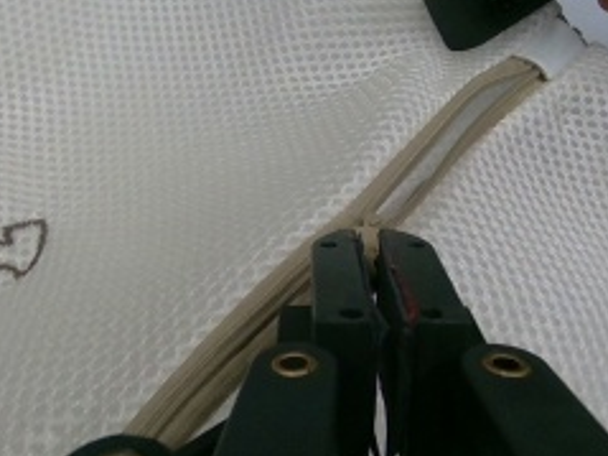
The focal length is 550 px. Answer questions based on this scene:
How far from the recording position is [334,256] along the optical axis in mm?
99

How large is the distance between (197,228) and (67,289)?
0.145ft

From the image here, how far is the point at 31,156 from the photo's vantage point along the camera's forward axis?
0.689 ft

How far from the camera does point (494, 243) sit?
0.543 ft

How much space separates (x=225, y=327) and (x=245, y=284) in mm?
21

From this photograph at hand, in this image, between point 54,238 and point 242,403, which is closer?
point 242,403

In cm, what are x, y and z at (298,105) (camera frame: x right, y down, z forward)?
(-0.2, -4.7, 21.4)

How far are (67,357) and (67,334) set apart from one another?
12mm

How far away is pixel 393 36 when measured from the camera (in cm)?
21.3

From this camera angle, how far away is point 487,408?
0.062 meters

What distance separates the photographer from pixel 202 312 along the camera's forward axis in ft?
0.463

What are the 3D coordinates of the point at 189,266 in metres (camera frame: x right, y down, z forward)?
(-0.034, 0.012, 0.166)

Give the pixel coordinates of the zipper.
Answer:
(449,149)

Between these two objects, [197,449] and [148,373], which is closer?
[197,449]

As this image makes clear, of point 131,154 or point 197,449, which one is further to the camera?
point 131,154

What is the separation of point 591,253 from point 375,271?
104mm

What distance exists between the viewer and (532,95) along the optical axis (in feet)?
0.630

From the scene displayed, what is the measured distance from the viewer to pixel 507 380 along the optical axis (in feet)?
0.219
